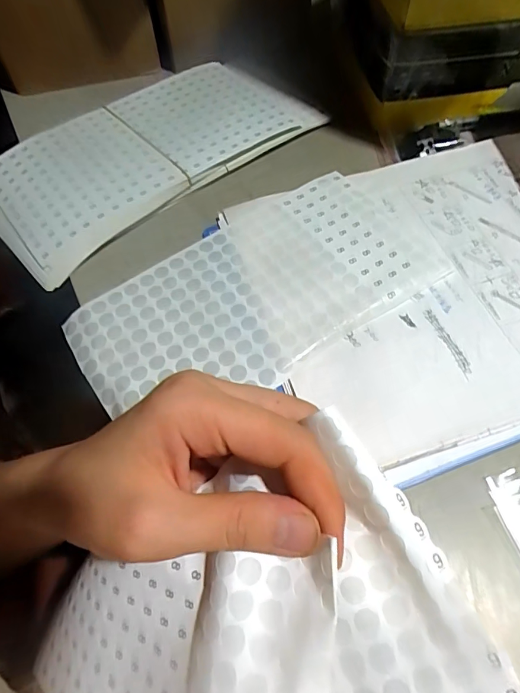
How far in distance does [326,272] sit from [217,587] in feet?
0.614

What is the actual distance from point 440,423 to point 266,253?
151 mm

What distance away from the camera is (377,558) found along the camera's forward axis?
0.544ft

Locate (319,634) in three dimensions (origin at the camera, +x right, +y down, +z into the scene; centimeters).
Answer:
(2.1, 10.3, 15.2)

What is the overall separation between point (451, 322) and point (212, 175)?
0.208m

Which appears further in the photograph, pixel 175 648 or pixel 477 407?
pixel 477 407

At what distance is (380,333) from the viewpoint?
256mm

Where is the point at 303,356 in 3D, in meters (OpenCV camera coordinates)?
(0.025, 0.006, 0.246)

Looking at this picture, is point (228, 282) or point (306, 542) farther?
point (228, 282)

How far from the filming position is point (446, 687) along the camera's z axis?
15.2 centimetres

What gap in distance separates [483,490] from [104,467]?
18.2cm

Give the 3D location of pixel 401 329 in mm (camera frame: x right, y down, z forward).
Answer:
(86, -10, 257)

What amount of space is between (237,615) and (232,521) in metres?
0.039

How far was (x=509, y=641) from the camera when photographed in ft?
0.614

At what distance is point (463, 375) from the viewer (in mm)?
239

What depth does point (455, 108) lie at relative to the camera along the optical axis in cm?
34.3

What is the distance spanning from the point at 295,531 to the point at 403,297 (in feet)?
0.535

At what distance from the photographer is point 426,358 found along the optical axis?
24.8cm

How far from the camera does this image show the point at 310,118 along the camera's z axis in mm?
360

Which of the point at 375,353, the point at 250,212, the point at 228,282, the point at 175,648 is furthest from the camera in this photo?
the point at 250,212

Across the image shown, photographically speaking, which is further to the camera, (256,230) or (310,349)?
(256,230)

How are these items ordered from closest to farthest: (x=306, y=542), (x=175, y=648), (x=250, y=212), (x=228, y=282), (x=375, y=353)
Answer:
(x=306, y=542), (x=175, y=648), (x=375, y=353), (x=228, y=282), (x=250, y=212)

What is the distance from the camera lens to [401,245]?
27.5 cm
